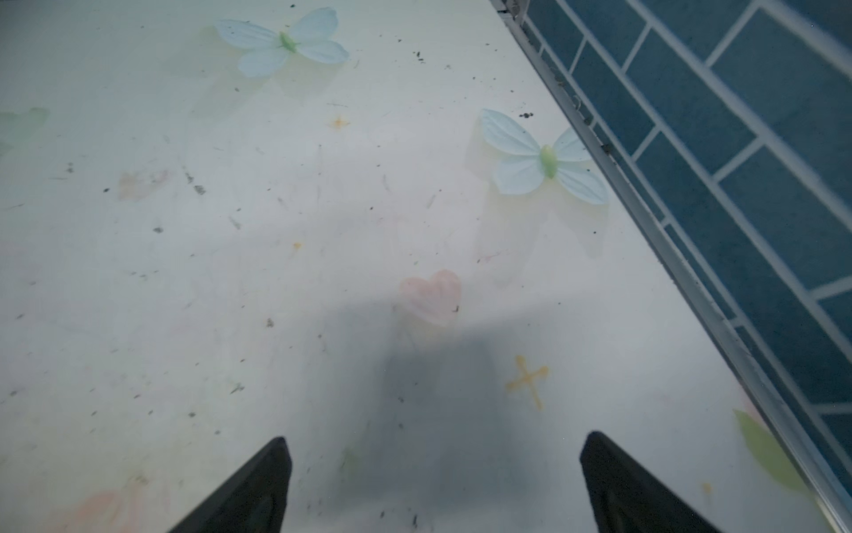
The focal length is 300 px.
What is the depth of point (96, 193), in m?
0.185
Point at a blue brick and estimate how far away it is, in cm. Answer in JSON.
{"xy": [705, 125], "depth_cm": 23.9}
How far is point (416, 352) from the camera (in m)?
0.161
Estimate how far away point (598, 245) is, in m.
0.204
